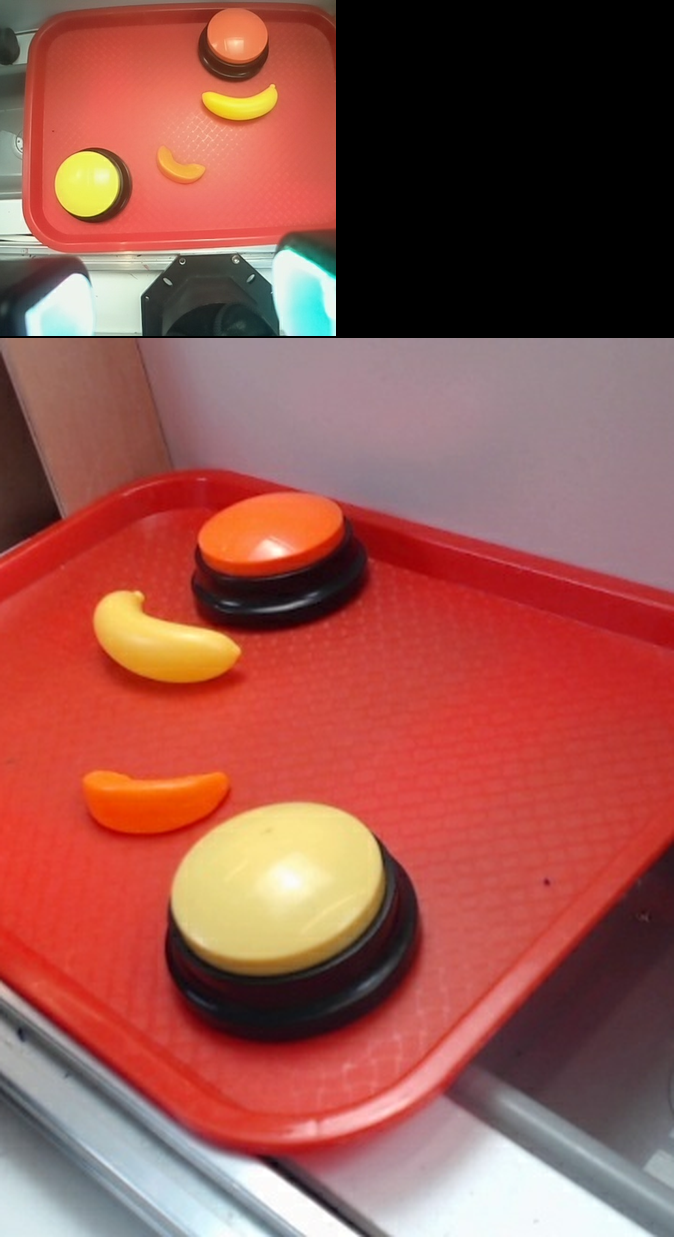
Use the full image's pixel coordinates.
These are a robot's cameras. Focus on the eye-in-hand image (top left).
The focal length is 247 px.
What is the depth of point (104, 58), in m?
0.303
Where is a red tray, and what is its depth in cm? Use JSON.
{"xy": [110, 82], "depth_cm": 30.0}
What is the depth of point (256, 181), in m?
0.292
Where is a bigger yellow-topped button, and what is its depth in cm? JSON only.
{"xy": [89, 184], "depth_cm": 25.5}
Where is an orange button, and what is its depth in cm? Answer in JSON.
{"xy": [234, 41], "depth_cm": 27.2}
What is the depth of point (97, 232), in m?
0.286
